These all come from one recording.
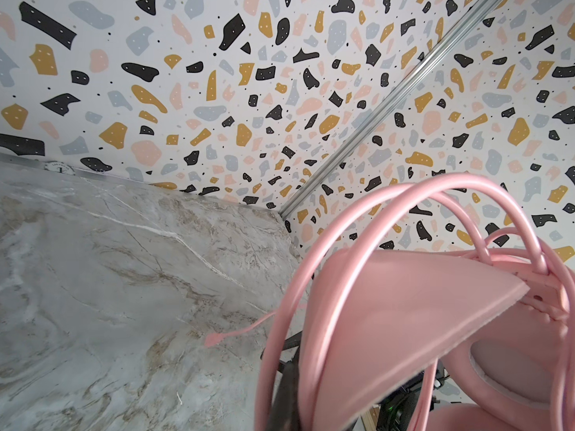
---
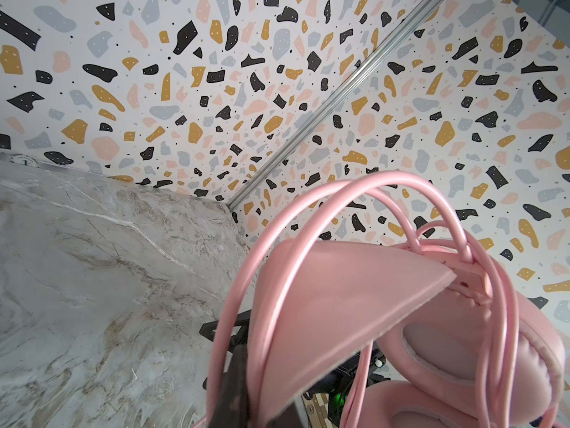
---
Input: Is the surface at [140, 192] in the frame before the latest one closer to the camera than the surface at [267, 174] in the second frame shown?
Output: Yes.
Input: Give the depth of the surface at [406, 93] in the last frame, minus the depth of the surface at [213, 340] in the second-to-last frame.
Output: 11.0 inches.
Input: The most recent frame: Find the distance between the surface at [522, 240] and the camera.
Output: 25.2 inches.
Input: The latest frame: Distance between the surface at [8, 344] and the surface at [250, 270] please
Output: 15.4 inches.
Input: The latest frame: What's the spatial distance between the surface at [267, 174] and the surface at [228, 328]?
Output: 33.4 inches.
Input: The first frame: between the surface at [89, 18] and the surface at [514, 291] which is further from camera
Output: The surface at [89, 18].
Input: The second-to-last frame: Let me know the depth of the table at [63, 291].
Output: 15.1 inches.
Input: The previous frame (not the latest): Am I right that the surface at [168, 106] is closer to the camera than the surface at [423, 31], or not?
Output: Yes.
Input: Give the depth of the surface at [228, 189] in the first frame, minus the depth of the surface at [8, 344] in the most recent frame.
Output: 20.6 inches.
